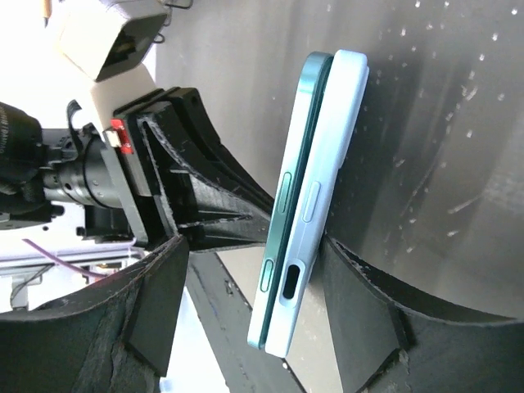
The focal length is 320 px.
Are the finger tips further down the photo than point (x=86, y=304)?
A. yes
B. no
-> B
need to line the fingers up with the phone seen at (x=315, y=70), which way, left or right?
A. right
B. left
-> A
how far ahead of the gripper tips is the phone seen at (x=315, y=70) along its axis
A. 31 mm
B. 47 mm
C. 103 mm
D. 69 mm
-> B
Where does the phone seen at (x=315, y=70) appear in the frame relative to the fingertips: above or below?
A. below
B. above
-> B
